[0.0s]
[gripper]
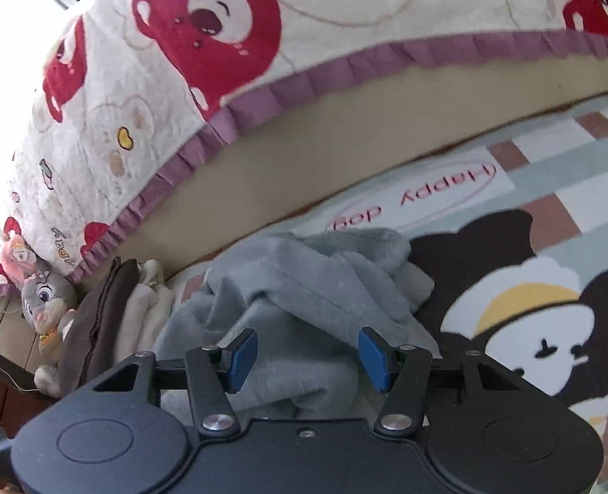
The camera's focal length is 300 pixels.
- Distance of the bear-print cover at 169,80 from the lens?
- 352 mm
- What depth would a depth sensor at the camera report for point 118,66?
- 338 mm
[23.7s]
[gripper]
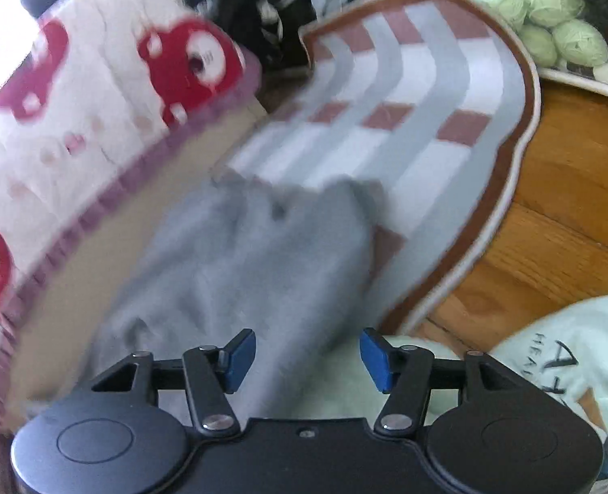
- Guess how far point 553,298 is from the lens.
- 154 mm
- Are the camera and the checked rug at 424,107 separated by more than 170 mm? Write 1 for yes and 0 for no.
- 1
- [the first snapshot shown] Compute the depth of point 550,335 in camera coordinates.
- 186 mm
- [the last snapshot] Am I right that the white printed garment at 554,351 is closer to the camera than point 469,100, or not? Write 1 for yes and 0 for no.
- 1
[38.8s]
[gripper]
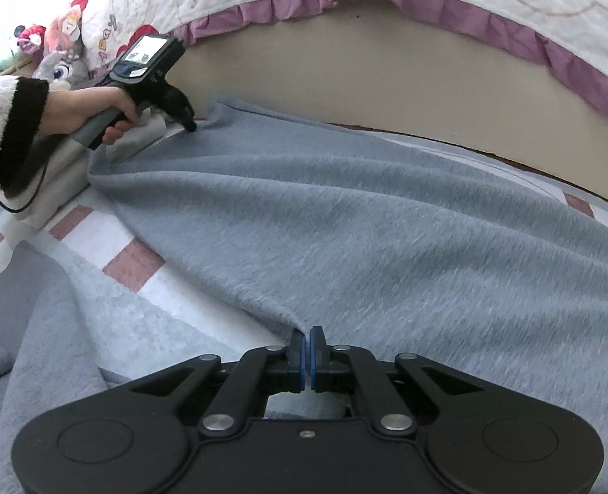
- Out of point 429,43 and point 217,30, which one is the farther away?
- point 217,30
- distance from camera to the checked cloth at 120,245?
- 266 mm
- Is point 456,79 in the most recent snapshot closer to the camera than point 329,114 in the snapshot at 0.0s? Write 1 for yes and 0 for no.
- 1
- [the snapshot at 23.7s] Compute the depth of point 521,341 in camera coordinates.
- 134 mm
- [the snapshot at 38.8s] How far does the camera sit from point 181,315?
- 199 mm
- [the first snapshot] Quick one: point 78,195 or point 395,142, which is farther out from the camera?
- point 78,195
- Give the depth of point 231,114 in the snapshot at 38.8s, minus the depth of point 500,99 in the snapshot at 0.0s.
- 137 mm
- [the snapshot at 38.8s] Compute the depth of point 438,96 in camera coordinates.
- 333 mm
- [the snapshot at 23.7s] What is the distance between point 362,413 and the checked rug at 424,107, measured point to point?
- 358 mm
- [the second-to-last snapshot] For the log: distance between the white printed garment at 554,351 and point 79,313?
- 741 mm
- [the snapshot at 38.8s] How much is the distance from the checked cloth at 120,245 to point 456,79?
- 434 mm
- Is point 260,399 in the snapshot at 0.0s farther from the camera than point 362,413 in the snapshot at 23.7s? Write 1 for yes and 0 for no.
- 1
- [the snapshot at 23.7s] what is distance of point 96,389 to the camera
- 62 mm
